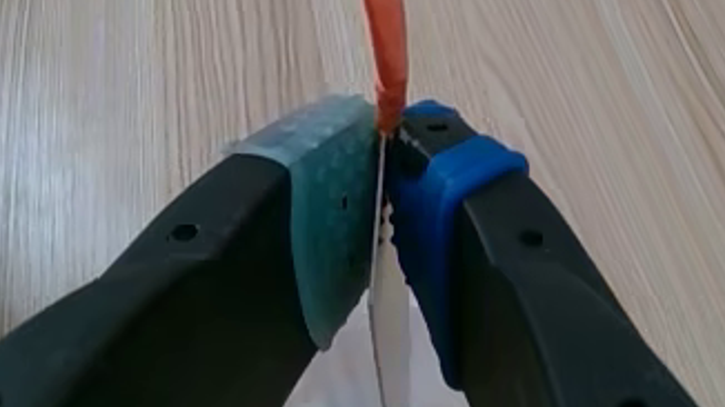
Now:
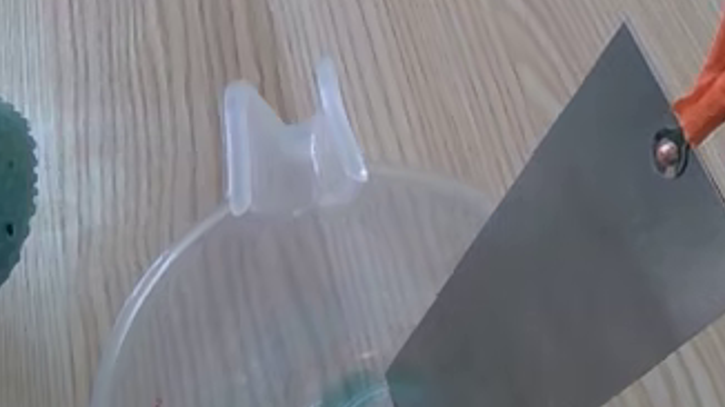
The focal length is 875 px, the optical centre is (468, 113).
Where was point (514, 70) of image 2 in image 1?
hidden
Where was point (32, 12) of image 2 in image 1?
[148, 129]
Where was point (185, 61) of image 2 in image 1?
hidden
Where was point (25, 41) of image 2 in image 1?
[142, 153]
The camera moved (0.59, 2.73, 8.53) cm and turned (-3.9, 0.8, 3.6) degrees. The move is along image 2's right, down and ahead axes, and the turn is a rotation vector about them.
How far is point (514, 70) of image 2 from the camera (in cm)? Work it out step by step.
In image 1: hidden, so can't triangulate
Depth by eye ≈ 29.9 cm
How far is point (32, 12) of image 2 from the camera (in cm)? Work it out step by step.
In image 1: (148, 129)
Lens distortion: small
With the camera's turn undone = (148, 129) rotated by (3.9, -0.8, -3.6) degrees = (134, 90)
Parallax in x = 134 - 32 = 102 px
Pixels from centre = 134 - 468 = -334 px
Depth = (focal length · move right - pixels from centre · move ahead) / parallax = (875 · 0.59 - (-334) · 8.53) / 102 = (516.25 - (-2849.02)) / 102 = 3365.27 / 102 = 33.0 cm
